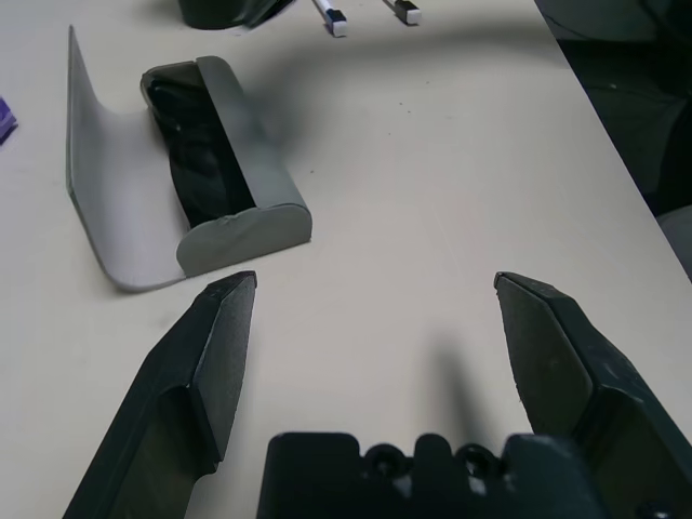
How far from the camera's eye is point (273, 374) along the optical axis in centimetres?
14.9

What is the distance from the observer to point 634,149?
4.789ft

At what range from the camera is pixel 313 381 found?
147mm

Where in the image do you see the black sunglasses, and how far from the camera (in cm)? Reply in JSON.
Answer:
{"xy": [200, 140], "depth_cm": 20.6}

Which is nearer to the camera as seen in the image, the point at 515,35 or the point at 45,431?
the point at 45,431

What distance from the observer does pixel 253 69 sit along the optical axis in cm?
30.9

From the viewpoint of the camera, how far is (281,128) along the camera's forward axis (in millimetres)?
256

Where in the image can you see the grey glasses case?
[254,155]

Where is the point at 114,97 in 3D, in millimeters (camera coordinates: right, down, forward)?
(-155, -110, 281)

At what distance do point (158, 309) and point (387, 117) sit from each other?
0.18 metres

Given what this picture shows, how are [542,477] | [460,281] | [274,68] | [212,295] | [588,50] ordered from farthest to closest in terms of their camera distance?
1. [588,50]
2. [274,68]
3. [460,281]
4. [212,295]
5. [542,477]

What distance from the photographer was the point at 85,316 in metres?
0.17

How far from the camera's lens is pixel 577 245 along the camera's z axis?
188mm

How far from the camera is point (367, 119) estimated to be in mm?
262

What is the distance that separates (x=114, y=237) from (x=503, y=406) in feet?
0.55

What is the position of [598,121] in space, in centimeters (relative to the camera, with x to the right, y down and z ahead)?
(15.4, -8.6, 25.8)

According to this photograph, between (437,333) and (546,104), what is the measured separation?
0.20 m

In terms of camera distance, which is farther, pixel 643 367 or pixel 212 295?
pixel 643 367

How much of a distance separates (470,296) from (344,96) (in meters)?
0.17
